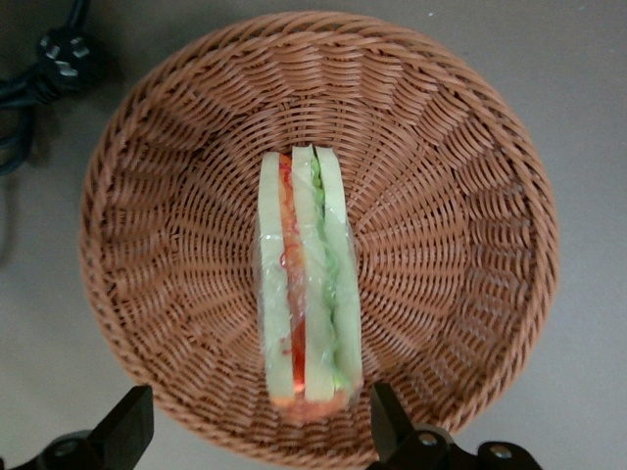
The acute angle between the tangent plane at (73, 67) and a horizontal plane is 39°.
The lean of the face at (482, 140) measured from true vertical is 40°.
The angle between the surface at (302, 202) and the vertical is 59°.
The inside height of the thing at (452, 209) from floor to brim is 4.6cm.
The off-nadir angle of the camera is 14°.
